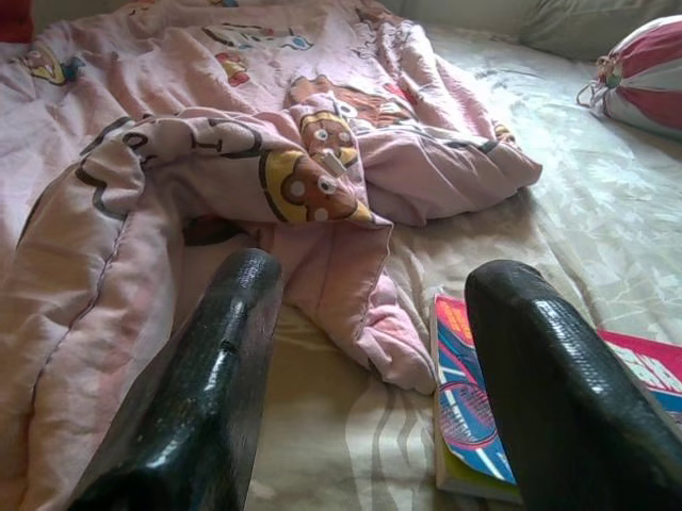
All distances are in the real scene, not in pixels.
The Euclidean distance from point 301,414 to point 49,299 measures fifteen centimetres.
Point 292,349 is at a depth of twenty-nine centimetres.
The estimated depth of point 246,77 from the camera is sixty-six centimetres.
Weighing point 301,414 against point 663,378 for camera distance, the nearer is point 301,414.
Relative to the camera, point 448,355 sits at a depth of thirty centimetres.
Point 128,293 has a depth from the camera of twenty-two centimetres.
The distance from the camera to point 49,299 is twenty centimetres.
